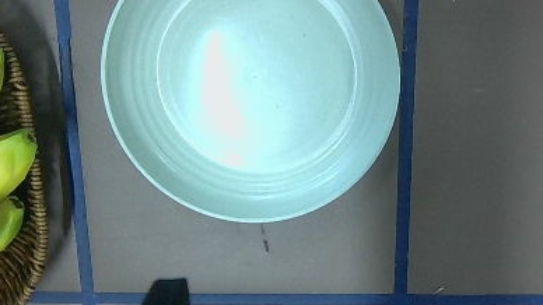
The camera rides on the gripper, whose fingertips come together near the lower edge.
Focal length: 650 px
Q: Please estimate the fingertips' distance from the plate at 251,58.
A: 12.3 in
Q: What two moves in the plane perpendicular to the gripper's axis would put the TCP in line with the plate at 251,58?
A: 3.1 in to the left and 1.1 in up
